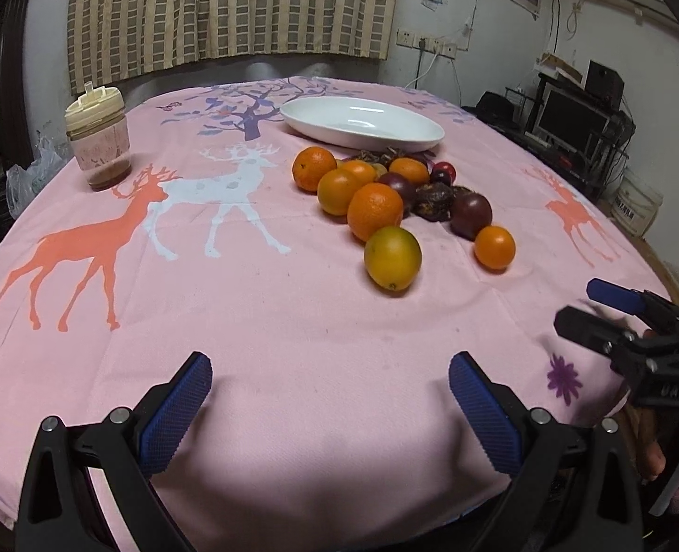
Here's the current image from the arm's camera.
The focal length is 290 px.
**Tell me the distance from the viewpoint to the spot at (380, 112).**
Approx. 48.0 cm.

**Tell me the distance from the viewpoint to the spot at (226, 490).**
Approx. 8.7 cm.

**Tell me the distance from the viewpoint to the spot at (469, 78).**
Approx. 117.8 cm.

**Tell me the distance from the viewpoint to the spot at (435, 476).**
Approx. 9.7 cm.

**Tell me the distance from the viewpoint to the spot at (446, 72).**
Approx. 114.9 cm.

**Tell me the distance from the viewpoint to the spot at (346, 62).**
Approx. 104.8 cm.

